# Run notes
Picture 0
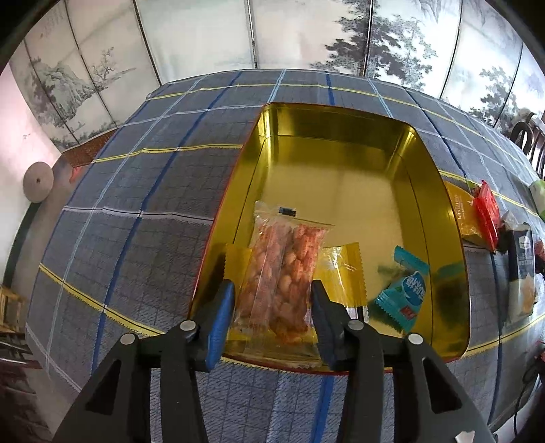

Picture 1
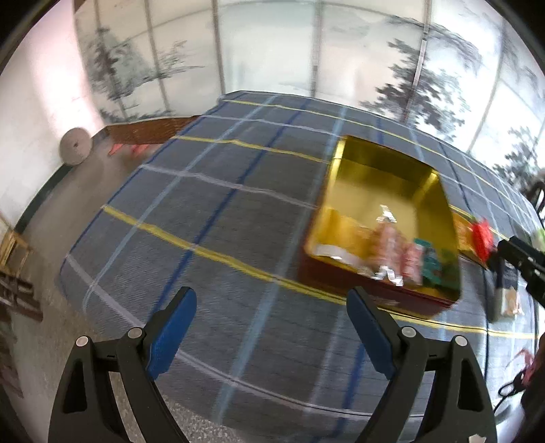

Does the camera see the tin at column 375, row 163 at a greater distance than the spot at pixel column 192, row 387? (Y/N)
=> Y
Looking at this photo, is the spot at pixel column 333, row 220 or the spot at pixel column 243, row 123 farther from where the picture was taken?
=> The spot at pixel column 243, row 123
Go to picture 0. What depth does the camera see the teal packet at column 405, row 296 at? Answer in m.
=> 0.118 m
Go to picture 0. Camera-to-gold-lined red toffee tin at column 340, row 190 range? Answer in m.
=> 0.196 m
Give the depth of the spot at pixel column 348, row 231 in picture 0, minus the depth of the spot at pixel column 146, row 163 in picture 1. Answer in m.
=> -0.165 m
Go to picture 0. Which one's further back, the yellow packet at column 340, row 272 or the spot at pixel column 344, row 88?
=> The spot at pixel column 344, row 88
